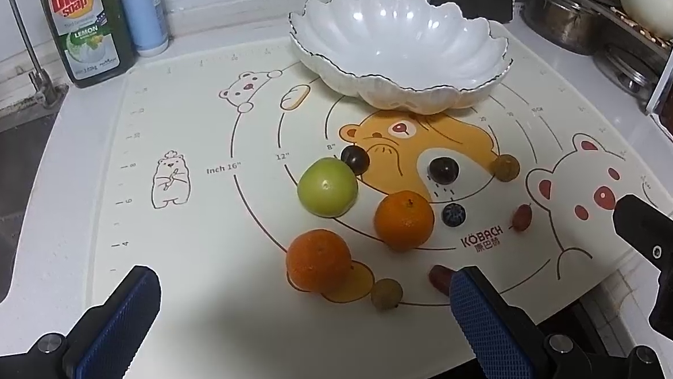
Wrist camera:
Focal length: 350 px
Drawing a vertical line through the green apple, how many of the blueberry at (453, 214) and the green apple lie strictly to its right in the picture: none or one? one
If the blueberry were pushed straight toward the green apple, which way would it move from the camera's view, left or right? left
